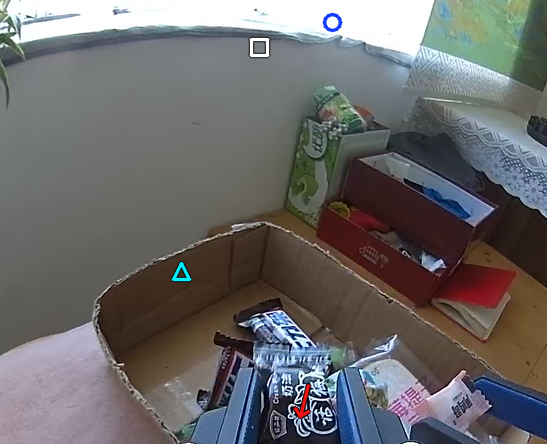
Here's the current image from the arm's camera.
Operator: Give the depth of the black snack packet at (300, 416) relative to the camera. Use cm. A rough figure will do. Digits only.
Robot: 10
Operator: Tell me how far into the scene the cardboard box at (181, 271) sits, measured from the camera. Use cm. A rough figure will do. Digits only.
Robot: 28
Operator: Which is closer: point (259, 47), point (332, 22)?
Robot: point (259, 47)
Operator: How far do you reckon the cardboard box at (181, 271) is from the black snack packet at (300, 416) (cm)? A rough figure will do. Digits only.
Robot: 19
